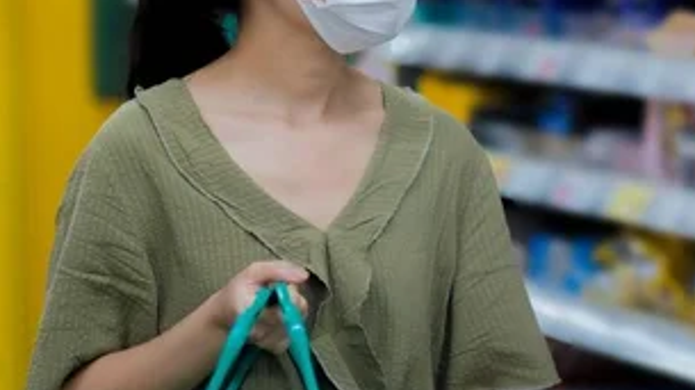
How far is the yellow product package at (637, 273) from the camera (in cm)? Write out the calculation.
Opposite edges: (586, 284), (688, 305)
True size ≈ 20.9 cm
Apparent size = √((688 − 586)² + (305 − 284)²) = 104 px
Focal length ≈ 2060 px
Distance from the camera = focal length × true size ÷ apparent size = 2060 × 20.9 ÷ 104 = 414.0 cm
